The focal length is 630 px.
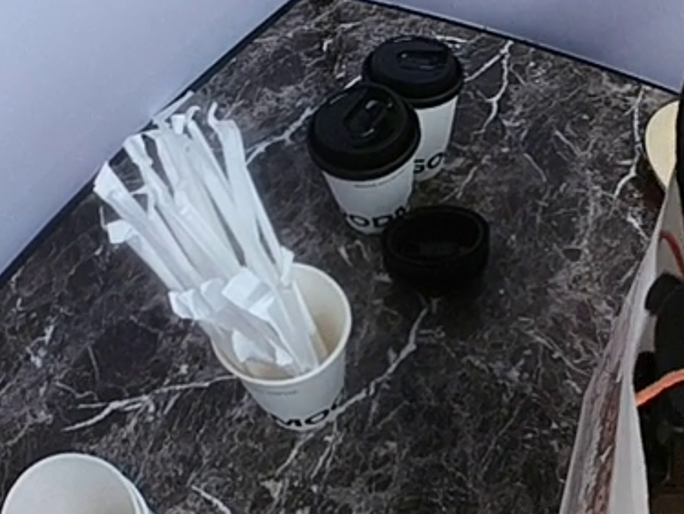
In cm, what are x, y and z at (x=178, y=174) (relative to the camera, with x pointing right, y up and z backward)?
(-9.4, 4.7, -34.9)

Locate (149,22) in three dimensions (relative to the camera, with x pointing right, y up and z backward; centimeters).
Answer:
(-21.6, 25.9, -64.4)

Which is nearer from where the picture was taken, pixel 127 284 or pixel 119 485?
pixel 119 485

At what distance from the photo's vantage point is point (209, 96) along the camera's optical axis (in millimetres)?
707

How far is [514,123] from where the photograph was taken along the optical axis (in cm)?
64.0

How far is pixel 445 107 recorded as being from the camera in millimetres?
519

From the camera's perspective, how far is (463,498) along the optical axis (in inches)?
16.30

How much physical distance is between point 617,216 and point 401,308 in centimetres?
22.8

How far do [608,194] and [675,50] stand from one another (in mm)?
282

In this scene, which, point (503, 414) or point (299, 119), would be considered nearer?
point (503, 414)

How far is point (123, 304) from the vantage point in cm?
53.7

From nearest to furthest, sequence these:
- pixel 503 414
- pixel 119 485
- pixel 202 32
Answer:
pixel 119 485 → pixel 503 414 → pixel 202 32

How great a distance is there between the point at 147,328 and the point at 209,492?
159 mm

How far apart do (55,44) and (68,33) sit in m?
0.02

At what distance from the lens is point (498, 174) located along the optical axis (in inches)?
23.39

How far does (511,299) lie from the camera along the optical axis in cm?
50.9

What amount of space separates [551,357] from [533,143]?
0.25 m

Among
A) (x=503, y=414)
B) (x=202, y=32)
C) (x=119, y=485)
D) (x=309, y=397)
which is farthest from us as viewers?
(x=202, y=32)

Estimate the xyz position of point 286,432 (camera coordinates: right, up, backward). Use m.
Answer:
(-0.042, -0.131, -0.456)

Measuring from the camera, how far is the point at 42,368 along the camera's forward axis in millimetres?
502

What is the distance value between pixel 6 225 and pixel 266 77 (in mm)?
340

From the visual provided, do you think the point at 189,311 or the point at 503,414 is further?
the point at 503,414

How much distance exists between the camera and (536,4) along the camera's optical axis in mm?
753
